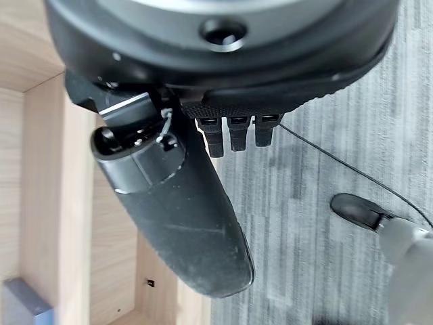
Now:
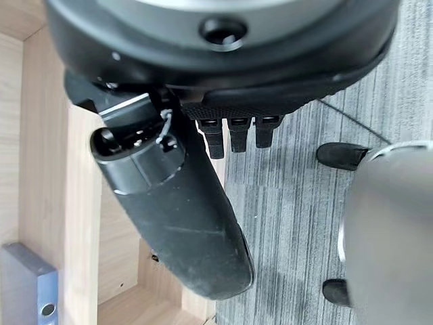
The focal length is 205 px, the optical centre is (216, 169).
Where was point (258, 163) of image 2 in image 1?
[245, 191]
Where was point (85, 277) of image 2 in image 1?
[78, 317]
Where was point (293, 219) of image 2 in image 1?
[279, 246]
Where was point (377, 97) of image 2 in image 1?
[351, 133]
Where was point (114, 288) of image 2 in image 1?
[112, 313]
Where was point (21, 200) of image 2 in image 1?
[21, 238]
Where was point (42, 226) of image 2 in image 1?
[40, 265]
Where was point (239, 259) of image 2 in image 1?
on the gripper
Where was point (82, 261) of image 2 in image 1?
[74, 302]
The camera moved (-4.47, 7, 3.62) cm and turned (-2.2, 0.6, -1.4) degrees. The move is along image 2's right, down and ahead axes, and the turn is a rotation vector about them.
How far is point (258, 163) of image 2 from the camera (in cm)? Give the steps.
Same point in image 1: (245, 191)
Lens distortion: small
Without the rotation = (245, 191) rotated by (2.2, -0.6, 1.4) degrees = (242, 184)
Shift in y = 184 - 163 = 21 px
Pixels from centre = 184 - 169 = 15 px
Depth = (focal length × move down - pixels from centre × move ahead) / shift = (205 × 7 - 15 × 3.62) / 21 = (1435 - 54.3) / 21 = 1380.7 / 21 = 65.7 cm
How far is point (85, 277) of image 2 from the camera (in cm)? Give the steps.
Same point in image 1: (78, 317)
Lens distortion: small
Without the rotation = (78, 317) rotated by (2.2, -0.6, 1.4) degrees = (75, 303)
Shift in y = 303 - 277 = 26 px
Pixels from centre = 303 - 169 = 134 px
Depth = (focal length × move down - pixels from centre × move ahead) / shift = (205 × 7 - 134 × 3.62) / 26 = (1435 - 485.08) / 26 = 949.92 / 26 = 36.5 cm
